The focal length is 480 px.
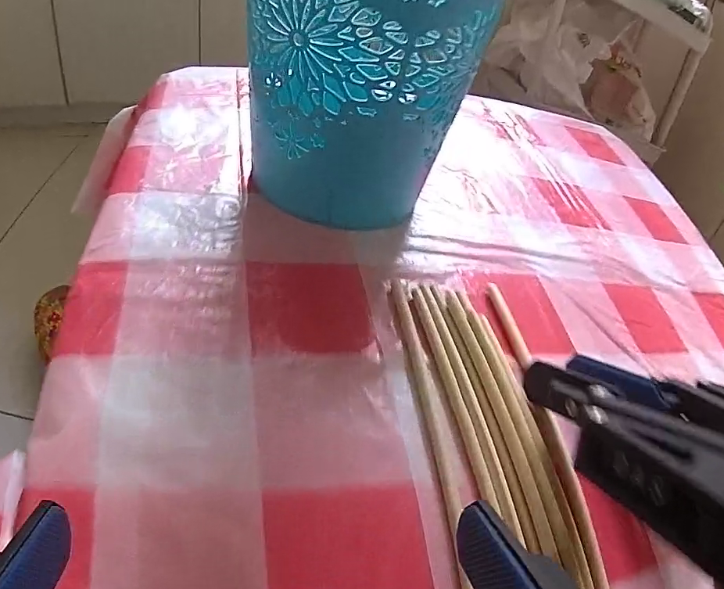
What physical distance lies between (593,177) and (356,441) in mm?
358

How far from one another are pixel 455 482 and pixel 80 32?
1.239 meters

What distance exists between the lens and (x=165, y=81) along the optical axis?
1.186 feet

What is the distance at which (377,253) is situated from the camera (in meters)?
0.255

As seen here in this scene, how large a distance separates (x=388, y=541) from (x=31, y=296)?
0.803 m

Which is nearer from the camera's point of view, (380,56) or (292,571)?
(292,571)

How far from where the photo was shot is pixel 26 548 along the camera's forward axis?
0.228 feet

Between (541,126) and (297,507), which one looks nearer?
(297,507)

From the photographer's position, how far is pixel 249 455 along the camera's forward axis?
159 mm

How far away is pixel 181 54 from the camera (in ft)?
3.238

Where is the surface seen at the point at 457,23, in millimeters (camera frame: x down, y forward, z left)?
(-115, 180, -46)

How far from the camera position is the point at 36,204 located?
859mm

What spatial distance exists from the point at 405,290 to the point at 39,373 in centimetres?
63.3

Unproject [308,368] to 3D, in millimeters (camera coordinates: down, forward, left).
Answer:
(30, 193, 22)

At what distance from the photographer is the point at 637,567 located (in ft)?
0.522

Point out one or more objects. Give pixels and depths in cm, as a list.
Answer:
- basket (359,81): 19.6 cm
- chopsticks (468,410): 19.6 cm

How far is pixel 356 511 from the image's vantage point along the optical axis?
6.06 inches

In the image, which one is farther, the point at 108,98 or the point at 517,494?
the point at 108,98
